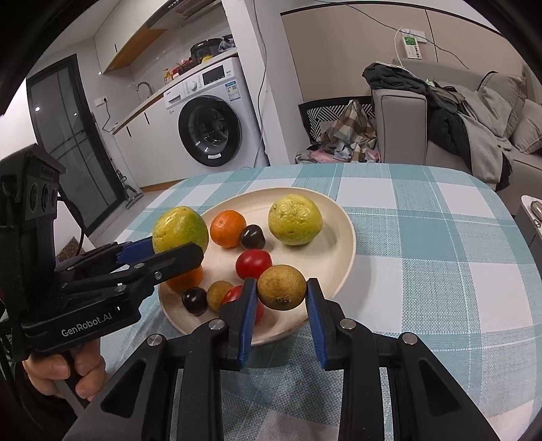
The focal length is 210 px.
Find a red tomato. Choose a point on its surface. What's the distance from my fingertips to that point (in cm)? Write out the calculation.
Where the fingertips would meet: pixel (282, 290), depth ≈ 12.9 cm
Red tomato: pixel (253, 262), depth ≈ 16.7 cm
Ahead = object depth - fingertip depth = 16.7 - 12.9 = 3.8 cm
Right of the fingertips ≈ -2.3 cm
Down from the fingertips ≈ -1.3 cm
Distance = sqrt(ahead^2 + right^2 + down^2) = sqrt(3.8^2 + (-2.3)^2 + (-1.3)^2) = 4.6 cm
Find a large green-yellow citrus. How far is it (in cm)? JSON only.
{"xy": [181, 225], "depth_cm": 14.6}
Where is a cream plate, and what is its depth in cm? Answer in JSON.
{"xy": [326, 259], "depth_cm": 19.4}
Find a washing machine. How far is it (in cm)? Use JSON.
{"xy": [209, 108], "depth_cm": 106.3}
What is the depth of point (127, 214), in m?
1.867
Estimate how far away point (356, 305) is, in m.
0.156
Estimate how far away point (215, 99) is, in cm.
98.6
